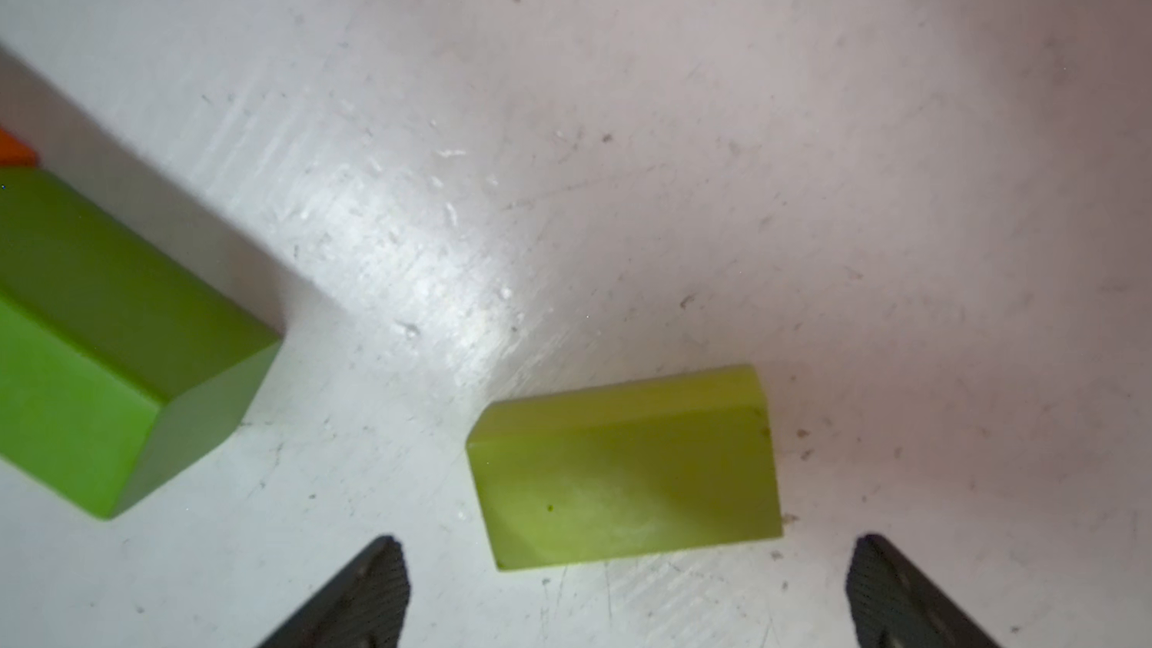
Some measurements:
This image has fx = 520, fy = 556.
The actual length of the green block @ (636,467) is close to 2.4 in.
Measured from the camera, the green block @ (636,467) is 4.1 in away.
